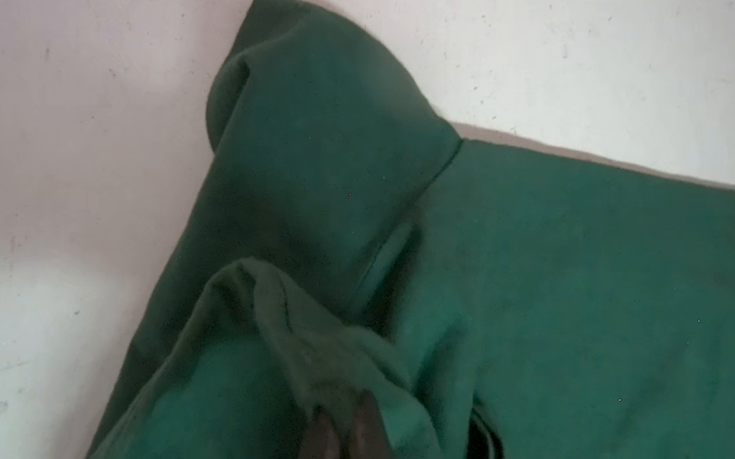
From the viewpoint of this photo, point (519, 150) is 19.5 cm away.
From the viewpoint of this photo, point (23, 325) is 14.3 cm away.
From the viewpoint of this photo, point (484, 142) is 18.9 cm away.
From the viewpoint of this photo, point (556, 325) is 20.8 cm away.
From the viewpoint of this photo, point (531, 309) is 20.3 cm away.
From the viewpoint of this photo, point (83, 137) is 14.5 cm away.
